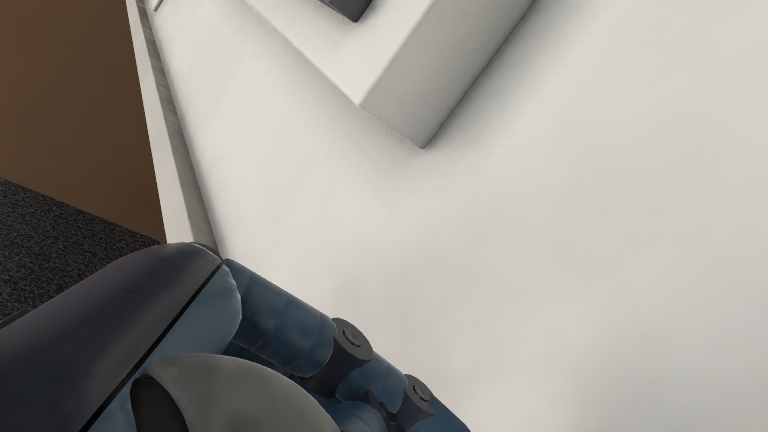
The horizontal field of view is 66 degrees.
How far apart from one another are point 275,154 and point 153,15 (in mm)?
769

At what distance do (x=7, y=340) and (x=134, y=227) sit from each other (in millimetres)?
2609

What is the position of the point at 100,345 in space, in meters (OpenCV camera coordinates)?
(-0.036, 0.017, 0.076)

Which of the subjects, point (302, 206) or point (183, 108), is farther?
point (183, 108)

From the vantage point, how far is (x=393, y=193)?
0.296 meters

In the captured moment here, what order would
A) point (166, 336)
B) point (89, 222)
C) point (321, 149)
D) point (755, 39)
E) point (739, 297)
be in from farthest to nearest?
point (89, 222), point (321, 149), point (755, 39), point (739, 297), point (166, 336)

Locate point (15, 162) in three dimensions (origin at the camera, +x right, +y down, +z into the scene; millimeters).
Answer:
(-1360, -198, 2187)

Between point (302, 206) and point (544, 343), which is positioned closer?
point (544, 343)

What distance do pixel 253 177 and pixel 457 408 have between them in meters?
0.268

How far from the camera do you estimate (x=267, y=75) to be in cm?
49.8

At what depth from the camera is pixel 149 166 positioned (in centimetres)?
238.4

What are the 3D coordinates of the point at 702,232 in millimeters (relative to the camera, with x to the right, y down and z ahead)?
(94, 5, 175)

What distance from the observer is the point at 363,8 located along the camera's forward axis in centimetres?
29.7

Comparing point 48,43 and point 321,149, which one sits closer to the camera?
point 321,149

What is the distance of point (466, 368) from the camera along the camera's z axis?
8.57 inches

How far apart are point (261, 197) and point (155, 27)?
70.9 centimetres

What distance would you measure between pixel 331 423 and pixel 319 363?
0.102 ft

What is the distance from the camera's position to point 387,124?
0.277 meters

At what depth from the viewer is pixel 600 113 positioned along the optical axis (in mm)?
221

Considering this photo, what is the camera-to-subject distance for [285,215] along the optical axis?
1.217 ft

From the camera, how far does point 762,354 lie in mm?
151

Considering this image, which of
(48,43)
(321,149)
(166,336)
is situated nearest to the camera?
(166,336)

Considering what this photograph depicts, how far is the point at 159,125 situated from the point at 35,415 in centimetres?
59.6
